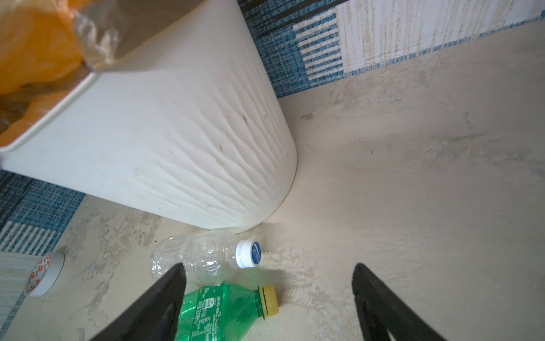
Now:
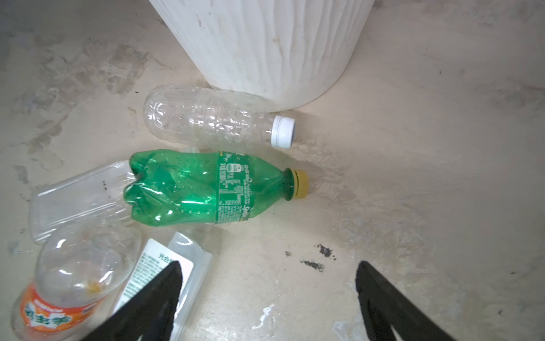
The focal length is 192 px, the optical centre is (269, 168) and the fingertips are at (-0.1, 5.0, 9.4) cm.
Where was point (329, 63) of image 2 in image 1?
[266, 190]
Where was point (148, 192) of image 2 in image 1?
out of view
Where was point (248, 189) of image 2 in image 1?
[216, 325]
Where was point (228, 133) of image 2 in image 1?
[204, 269]
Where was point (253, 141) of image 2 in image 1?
[226, 268]
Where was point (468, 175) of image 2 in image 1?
[430, 245]
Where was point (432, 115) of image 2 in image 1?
[375, 193]
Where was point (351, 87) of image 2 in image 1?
[304, 189]
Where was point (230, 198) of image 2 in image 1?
[200, 340]
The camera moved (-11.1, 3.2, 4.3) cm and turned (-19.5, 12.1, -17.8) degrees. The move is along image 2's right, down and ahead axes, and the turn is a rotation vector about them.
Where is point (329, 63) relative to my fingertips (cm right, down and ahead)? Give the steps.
Same point in image 1: (266, 190)
Lens distortion: small
Without the rotation = (266, 190) rotated by (19.5, -12.1, 17.8) degrees = (228, 116)
Parallax in x = 228 - 329 = -101 px
Pixels from centre = 228 - 269 = -41 px
Depth = (focal length * move right - pixels from centre * move ahead) / parallax = (192 * (-11.1) - (-41) * 4.3) / (-101) = (-2131.2 - (-176.3)) / (-101) = -1954.9 / (-101) = 19.4 cm
Right of the camera: about 6.0 cm
Down from the camera: about -9.9 cm
From the fingertips = (right, down, depth) - fingertips = (6.0, -9.9, 19.4) - (-0.1, 5.0, 9.4) = (6.1, -14.9, 10.0) cm
Would the fingertips close on that exact spot? no
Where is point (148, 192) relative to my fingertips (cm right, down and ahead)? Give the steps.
Same point in image 1: out of view, so can't triangulate
Estimated depth: about 14.8 cm
Right of the camera = (x - centre x) * depth / focal length = (148 - 269) * 14.8 / 192 = -9.3 cm
Down from the camera = (y - centre y) * depth / focal length = (192 - 168) * 14.8 / 192 = 1.9 cm
From the fingertips = (right, down, depth) - fingertips = (-9.3, 1.9, 14.8) - (-0.1, 5.0, 9.4) = (-9.2, -3.1, 5.4) cm
Would the fingertips close on that exact spot? no
